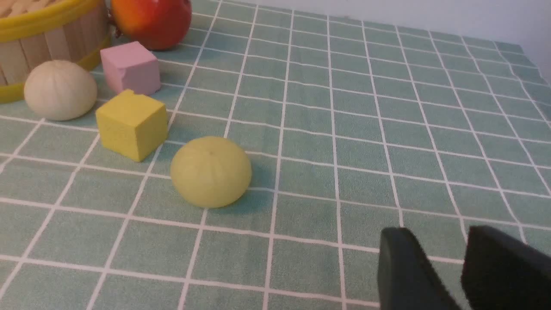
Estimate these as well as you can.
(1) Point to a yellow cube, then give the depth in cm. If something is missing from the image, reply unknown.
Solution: (131,122), 27.8 cm
